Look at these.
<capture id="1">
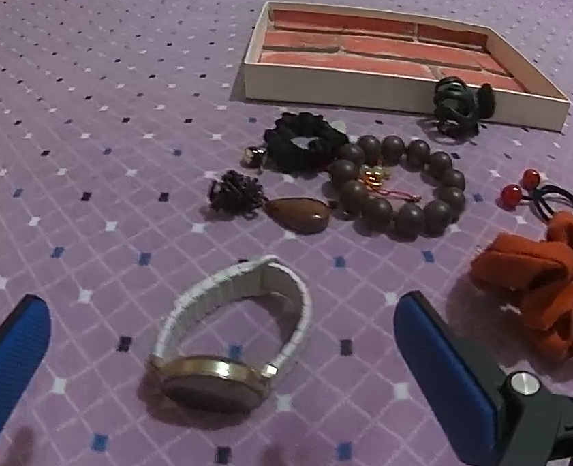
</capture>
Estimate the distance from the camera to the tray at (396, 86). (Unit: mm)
The estimated depth of the tray at (396, 86) from the camera is 343 mm.
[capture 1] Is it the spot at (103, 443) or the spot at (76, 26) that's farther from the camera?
Between the spot at (103, 443) and the spot at (76, 26), the object deeper in the scene is the spot at (76, 26).
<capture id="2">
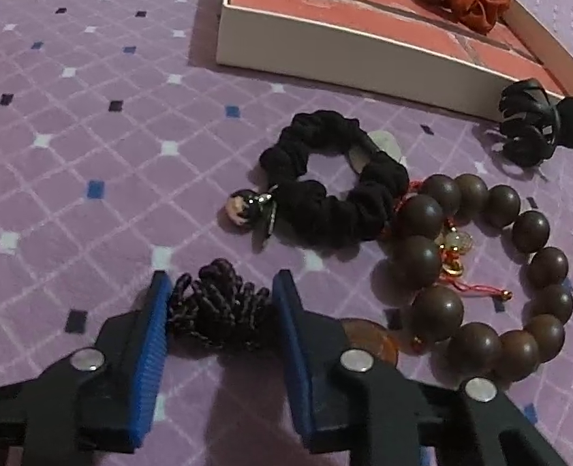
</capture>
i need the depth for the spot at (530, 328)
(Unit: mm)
From the lens, the spot at (530, 328) is about 142 mm away.
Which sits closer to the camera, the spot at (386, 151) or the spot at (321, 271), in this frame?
Looking at the spot at (386, 151) and the spot at (321, 271), the camera sits closer to the spot at (321, 271).
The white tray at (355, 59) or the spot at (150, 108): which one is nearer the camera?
Of the white tray at (355, 59) and the spot at (150, 108), the shallower in depth is the spot at (150, 108).
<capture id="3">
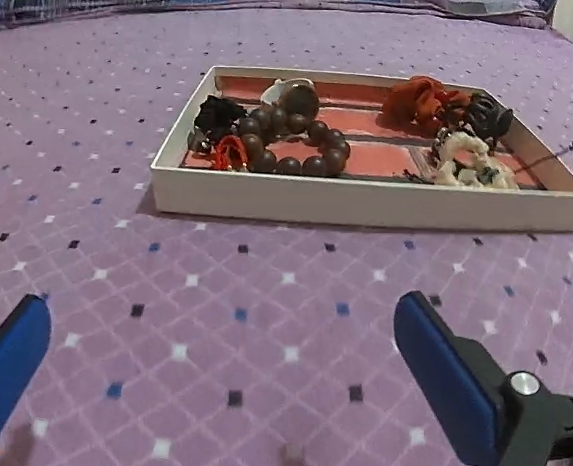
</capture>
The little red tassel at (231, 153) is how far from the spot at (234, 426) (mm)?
The straight-line distance between the spot at (234, 426) and the little red tassel at (231, 153) is 212 mm.
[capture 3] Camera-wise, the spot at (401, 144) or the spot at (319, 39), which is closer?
From the camera's viewpoint, the closer of the spot at (401, 144) and the spot at (319, 39) is the spot at (401, 144).
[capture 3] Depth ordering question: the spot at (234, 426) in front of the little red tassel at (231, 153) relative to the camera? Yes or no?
yes
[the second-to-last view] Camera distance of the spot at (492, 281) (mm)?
The spot at (492, 281) is at a depth of 166 mm.
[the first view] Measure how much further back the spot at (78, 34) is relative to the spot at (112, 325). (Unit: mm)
The difference in camera distance, the spot at (78, 34) minus the spot at (112, 325), is 325 mm.
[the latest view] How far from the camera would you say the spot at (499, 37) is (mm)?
The spot at (499, 37) is at a depth of 896 mm.
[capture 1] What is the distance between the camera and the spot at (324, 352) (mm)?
The spot at (324, 352) is at a depth of 194 mm.
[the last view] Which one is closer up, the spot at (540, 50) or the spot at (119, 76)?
The nearer to the camera, of the spot at (540, 50) and the spot at (119, 76), is the spot at (119, 76).
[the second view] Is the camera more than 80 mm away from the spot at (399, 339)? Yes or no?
yes
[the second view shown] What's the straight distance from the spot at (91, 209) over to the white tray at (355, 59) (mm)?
Between the spot at (91, 209) and the white tray at (355, 59), the distance is 152 mm.
